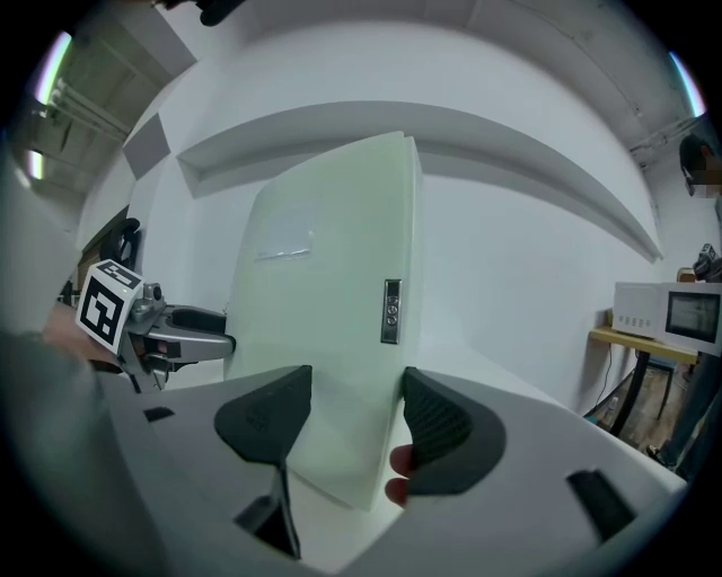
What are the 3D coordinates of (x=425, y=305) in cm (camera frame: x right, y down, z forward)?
(19.2, 6.1, 49.4)

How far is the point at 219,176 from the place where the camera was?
52.9 centimetres

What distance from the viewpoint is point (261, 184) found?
1.702 feet

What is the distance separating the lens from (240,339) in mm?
135

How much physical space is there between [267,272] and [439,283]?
0.48 meters

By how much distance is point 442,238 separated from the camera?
0.49 m

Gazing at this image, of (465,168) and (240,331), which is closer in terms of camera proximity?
(240,331)

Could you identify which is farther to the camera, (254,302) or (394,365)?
(254,302)

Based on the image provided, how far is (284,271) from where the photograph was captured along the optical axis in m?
0.13

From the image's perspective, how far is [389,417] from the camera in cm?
7.8

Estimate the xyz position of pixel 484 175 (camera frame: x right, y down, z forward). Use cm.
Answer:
(45.9, -41.6, 49.0)

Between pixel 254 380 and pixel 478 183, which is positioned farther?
pixel 478 183

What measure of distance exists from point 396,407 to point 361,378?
25mm

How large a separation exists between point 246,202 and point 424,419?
2.439 ft

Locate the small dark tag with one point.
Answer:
(392, 311)

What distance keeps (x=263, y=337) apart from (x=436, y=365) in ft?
1.19

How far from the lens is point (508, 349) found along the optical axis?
48.0 cm

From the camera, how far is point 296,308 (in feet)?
0.38
